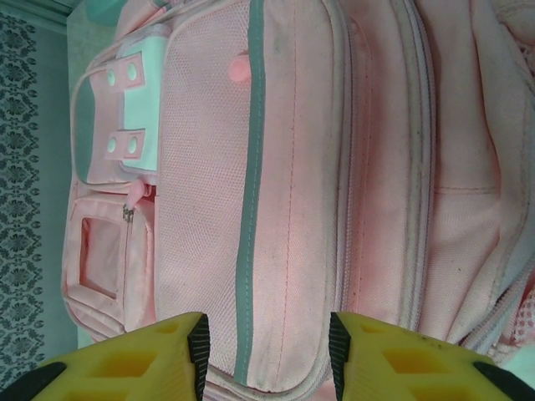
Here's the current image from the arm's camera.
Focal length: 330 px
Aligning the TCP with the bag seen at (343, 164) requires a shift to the right.
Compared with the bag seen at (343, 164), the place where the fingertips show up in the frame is lower.
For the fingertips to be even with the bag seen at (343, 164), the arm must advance 7 cm.
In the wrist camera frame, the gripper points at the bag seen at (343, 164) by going up.
